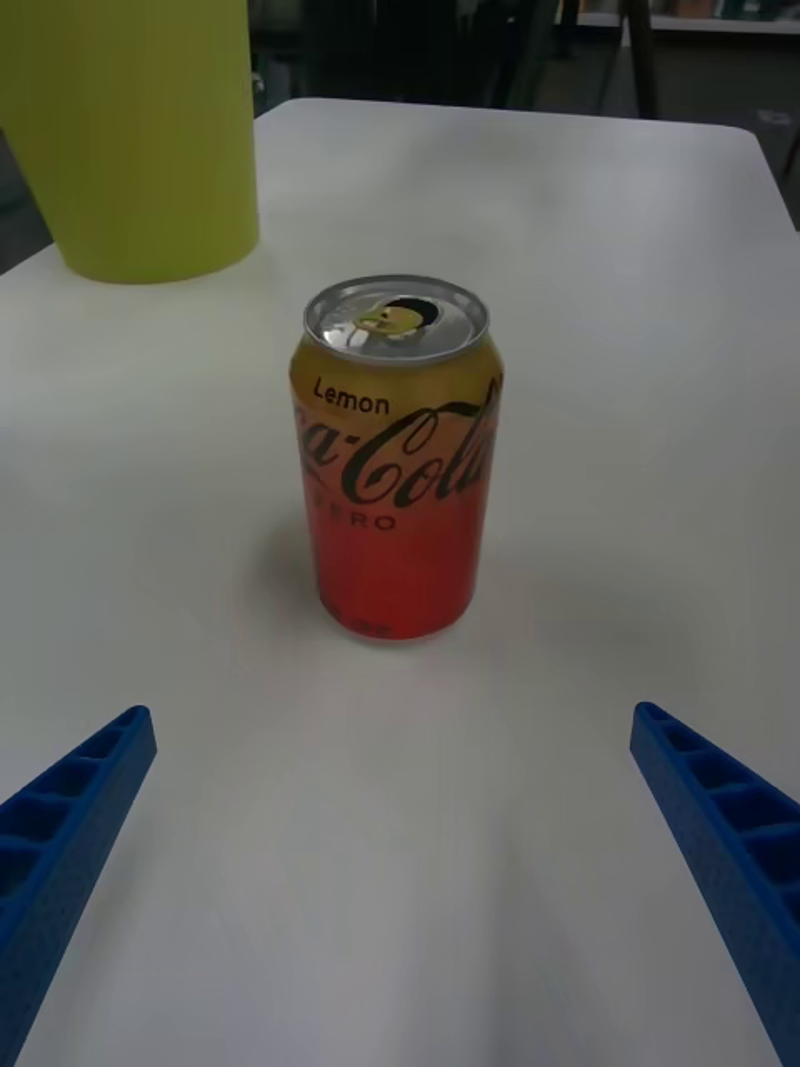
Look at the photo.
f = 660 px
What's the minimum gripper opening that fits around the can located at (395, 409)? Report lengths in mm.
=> 60
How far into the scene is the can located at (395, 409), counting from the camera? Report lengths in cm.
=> 17.8
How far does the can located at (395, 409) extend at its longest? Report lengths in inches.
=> 5.0
